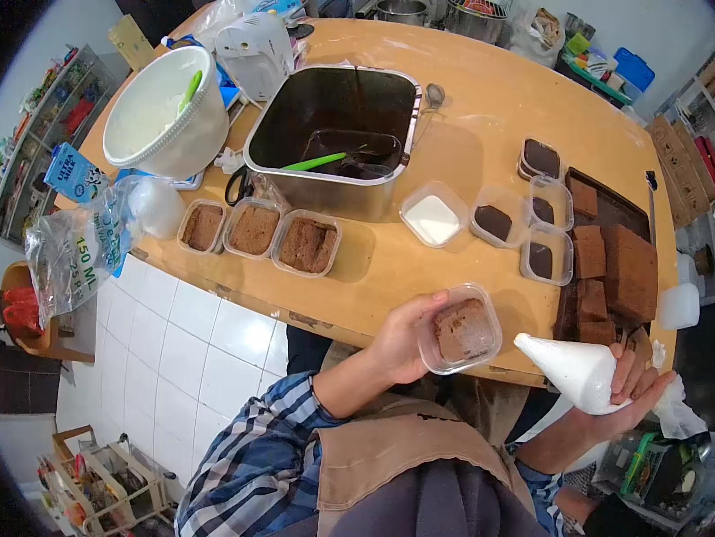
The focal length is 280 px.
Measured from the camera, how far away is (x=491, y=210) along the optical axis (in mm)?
357

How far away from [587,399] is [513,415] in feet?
1.21

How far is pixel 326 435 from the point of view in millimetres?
236

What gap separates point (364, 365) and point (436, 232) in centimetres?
19.1

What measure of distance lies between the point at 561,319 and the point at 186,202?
2.025ft

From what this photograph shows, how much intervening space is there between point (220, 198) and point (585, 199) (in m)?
0.60

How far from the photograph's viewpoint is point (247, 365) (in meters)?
1.05

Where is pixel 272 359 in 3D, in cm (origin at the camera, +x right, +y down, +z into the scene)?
(-35.6, 37.0, 105.4)

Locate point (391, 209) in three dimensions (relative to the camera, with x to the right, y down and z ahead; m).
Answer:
(0.046, -0.080, 0.369)

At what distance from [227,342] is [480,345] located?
1116mm

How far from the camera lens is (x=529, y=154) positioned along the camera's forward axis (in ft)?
1.07

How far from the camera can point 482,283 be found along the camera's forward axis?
1.104 feet

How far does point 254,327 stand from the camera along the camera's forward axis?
1.09 metres

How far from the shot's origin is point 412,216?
0.35 metres

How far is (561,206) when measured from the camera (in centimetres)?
34.6

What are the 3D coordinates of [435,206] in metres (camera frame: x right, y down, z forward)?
(0.105, -0.084, 0.354)

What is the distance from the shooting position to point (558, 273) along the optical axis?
328mm
